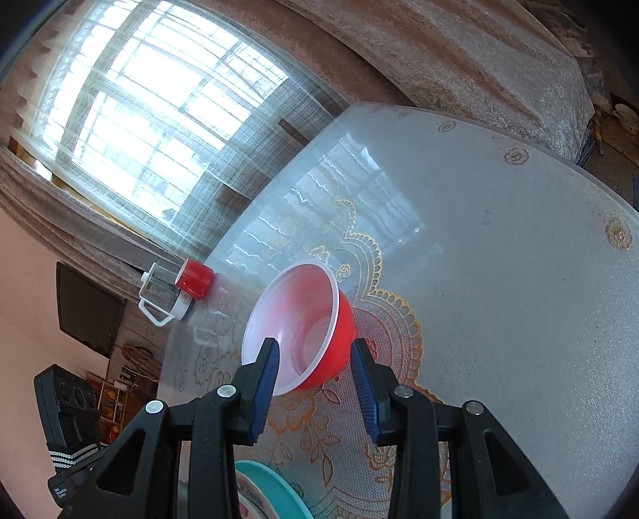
more remote of the surface at (245, 111) and the surface at (404, 223) = surface at (245, 111)
distant one of the surface at (186, 225), the surface at (312, 342) = surface at (186, 225)
camera range to the surface at (211, 410) (millimeters) = 65
the surface at (470, 314) z-depth (millimeters) = 137
the surface at (354, 306) camera depth (millimeters) = 218
spatial distance the surface at (211, 410) to the surface at (186, 225) (millimeters) = 1123
the surface at (245, 111) / the surface at (470, 314) distance (millimeters) = 955
